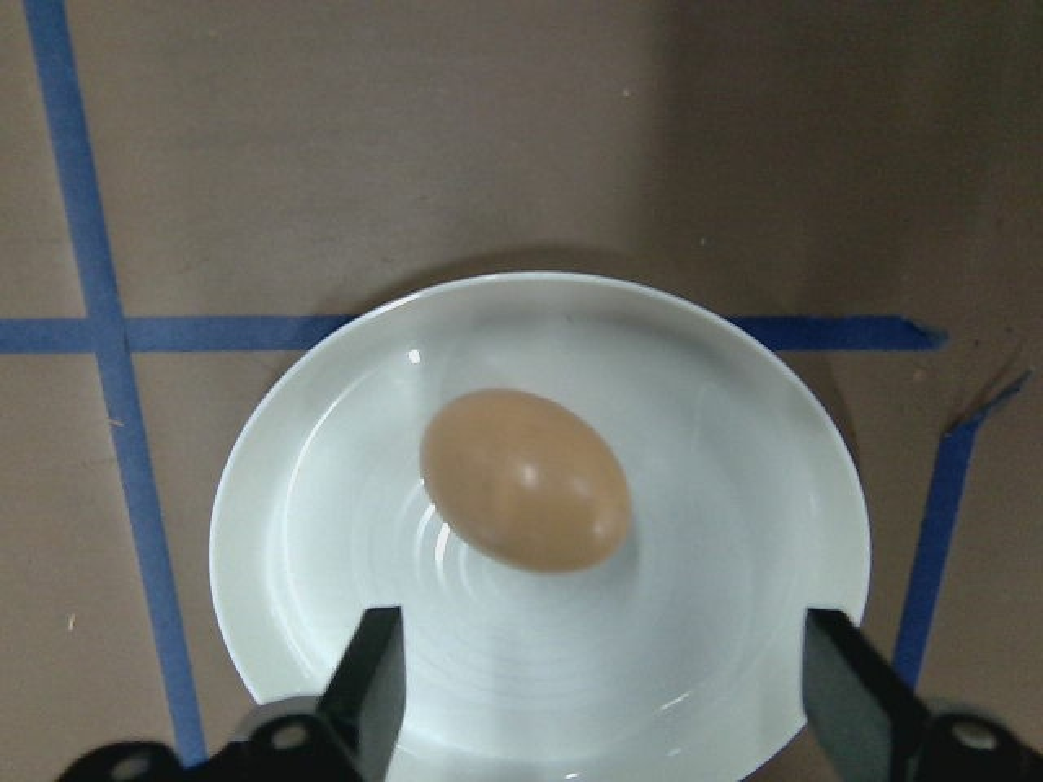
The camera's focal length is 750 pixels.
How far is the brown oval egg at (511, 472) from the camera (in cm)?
21.7
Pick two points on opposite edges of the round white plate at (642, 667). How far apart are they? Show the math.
Real span ~ 17.8 cm
Edges: (212, 527), (866, 527)
Span in pixels = 866 - 212 = 654 px
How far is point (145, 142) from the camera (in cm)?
18.9
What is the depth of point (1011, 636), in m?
0.239
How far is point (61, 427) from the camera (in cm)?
21.7
